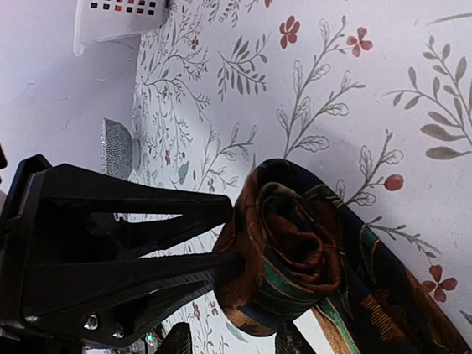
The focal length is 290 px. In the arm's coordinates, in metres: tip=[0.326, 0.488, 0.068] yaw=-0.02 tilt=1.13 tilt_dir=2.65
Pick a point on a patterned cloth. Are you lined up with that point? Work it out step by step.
Patterned cloth: pixel (310, 253)
Spot straight below the gripper: (255, 324)
Gap right in the image ≈ 0.009 m
Gap up in the image ≈ 0.027 m
Image right, in the arm's axes = (cos(yaw), sin(yaw)) = (cos(-0.02), sin(-0.02)) = (1.000, -0.020)
Image up, in the arm's axes = (-sin(yaw), cos(yaw)) = (0.020, 1.000)
Move = gap right × image right + gap up × image up = 0.009 × (1.000, -0.020) + 0.027 × (0.020, 1.000) = (0.010, 0.027) m
Goal = tip + move = (0.326, 0.488) + (0.010, 0.027) = (0.336, 0.515) m
Distance to move = √(0.010² + 0.027²) = 0.029 m
Lined up (within 0.02 m)? 0.029 ≥ 0.02, so no
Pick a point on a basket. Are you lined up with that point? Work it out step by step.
Basket: pixel (111, 13)
Spot straight below the gripper: (255, 324)
Gap right in the image ≈ -0.202 m
Gap up in the image ≈ 0.239 m
Image right, in the arm's axes = (cos(yaw), sin(yaw)) = (cos(-0.02), sin(-0.02)) = (1.000, -0.020)
Image up, in the arm's axes = (-sin(yaw), cos(yaw)) = (0.020, 1.000)
Move = gap right × image right + gap up × image up = -0.202 × (1.000, -0.020) + 0.239 × (0.020, 1.000) = (-0.197, 0.243) m
Goal = tip + move = (0.326, 0.488) + (-0.197, 0.243) = (0.129, 0.731) m
Distance to move = √((-0.197)² + 0.243²) = 0.313 m
Lined up (within 0.02 m)? 0.313 ≥ 0.02, so no
